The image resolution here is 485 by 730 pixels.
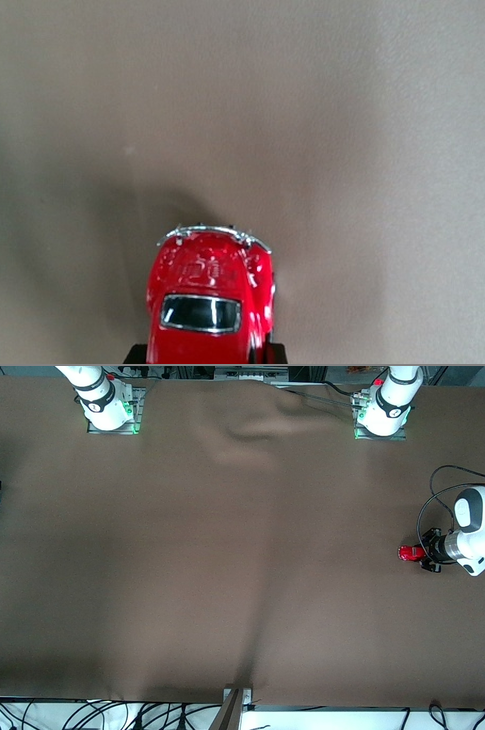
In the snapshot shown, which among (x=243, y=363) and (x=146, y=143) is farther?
(x=146, y=143)

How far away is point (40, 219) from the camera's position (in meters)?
0.158

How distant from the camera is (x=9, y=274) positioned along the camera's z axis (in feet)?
0.541

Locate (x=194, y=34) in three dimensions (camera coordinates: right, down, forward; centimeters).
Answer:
(-1.6, -4.7, 13.6)

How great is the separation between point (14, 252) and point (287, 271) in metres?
0.109

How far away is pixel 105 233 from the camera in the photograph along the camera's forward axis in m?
0.154

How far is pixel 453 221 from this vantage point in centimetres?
13.4

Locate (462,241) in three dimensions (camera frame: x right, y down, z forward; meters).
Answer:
(0.072, 0.020, 0.134)

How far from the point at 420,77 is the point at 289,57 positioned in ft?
0.131

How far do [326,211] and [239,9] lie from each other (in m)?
0.071

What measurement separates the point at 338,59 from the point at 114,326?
0.129 metres

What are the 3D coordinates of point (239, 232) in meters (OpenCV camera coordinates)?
(-0.001, 0.017, 0.142)

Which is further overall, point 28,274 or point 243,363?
point 28,274

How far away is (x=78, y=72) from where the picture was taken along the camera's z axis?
144mm

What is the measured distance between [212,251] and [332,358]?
0.208 feet

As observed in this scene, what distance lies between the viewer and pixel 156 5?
136mm

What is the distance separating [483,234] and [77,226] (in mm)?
143

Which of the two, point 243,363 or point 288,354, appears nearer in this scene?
point 243,363

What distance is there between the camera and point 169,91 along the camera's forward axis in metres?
0.140

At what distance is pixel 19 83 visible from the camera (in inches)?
5.84

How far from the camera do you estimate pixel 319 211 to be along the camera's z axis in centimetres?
14.0
